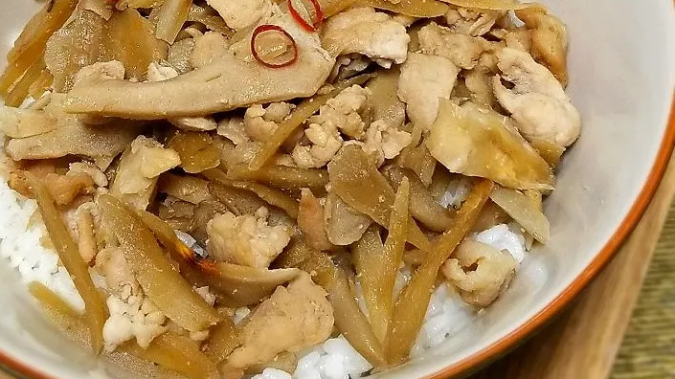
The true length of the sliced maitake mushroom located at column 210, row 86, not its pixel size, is 6 centimetres.
